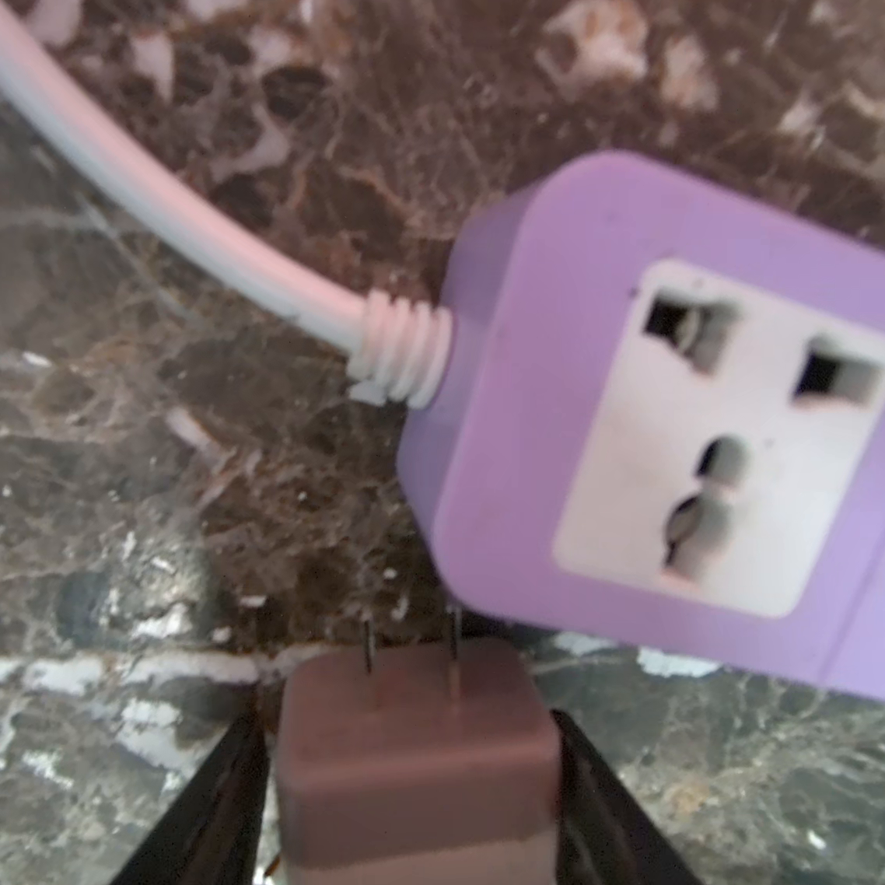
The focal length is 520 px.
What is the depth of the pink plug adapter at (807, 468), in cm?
5.8
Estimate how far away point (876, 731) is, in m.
0.113
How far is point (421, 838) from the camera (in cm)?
7.4
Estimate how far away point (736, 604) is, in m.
0.065
